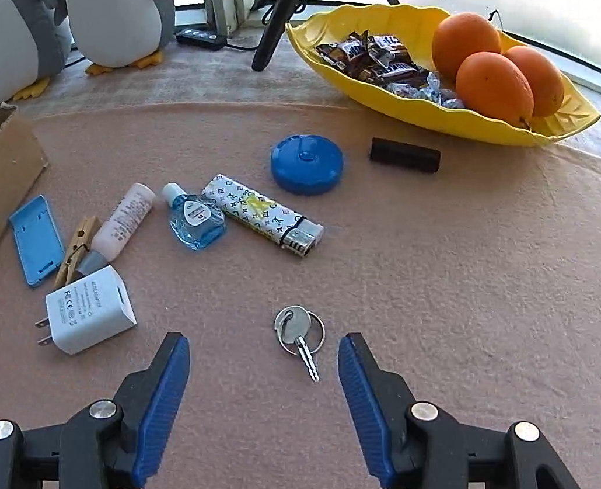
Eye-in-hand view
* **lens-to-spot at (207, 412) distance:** 0.163 metres.
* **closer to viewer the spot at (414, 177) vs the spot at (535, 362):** The spot at (535, 362).
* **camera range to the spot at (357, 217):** 0.230 metres.
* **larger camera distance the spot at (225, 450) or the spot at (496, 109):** The spot at (496, 109).
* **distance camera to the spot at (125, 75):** 0.344 metres.
